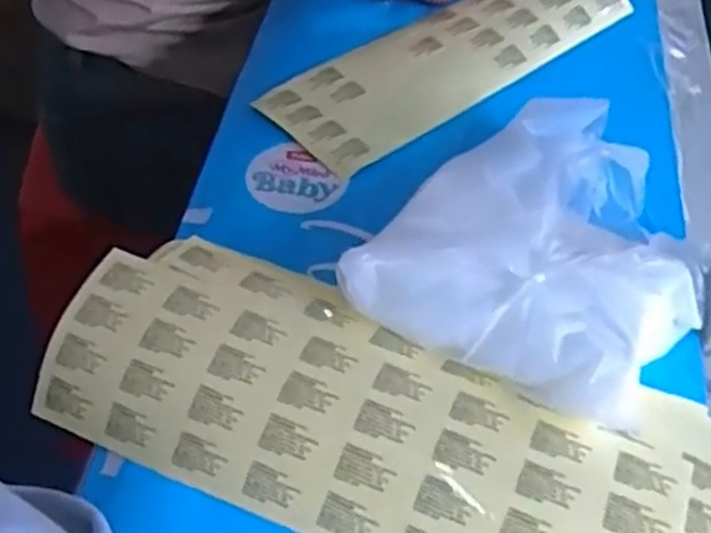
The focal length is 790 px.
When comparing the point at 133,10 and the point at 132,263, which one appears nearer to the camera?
the point at 132,263

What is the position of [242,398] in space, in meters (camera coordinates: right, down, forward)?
(-0.053, 0.061, 0.362)

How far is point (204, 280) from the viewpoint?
1.320 feet

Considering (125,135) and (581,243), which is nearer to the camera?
(581,243)

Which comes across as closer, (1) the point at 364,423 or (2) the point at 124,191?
(1) the point at 364,423

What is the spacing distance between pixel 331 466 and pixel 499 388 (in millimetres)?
86

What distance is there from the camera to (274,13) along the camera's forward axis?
0.67 metres

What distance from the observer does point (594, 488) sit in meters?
0.34

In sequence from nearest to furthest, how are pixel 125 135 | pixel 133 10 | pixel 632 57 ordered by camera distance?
pixel 632 57, pixel 133 10, pixel 125 135

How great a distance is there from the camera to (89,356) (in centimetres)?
37.6

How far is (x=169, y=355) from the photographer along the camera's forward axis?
37.1 centimetres

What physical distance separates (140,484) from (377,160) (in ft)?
0.83

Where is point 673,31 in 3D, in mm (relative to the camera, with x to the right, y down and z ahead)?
(245, -181, 638)

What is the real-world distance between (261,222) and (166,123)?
316mm

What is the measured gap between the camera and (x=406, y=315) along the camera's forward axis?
0.38 metres

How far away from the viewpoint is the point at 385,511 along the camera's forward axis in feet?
1.11

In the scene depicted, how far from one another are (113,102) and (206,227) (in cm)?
32.0

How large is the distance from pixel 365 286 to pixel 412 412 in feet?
0.21

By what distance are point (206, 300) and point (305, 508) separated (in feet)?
0.37

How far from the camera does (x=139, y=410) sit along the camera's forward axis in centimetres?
36.8

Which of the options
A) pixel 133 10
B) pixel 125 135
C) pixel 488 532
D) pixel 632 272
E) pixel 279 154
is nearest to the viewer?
pixel 488 532

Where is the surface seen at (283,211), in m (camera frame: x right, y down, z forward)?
(-0.044, -0.033, 0.482)

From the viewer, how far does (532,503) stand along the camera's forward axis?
33.1 cm
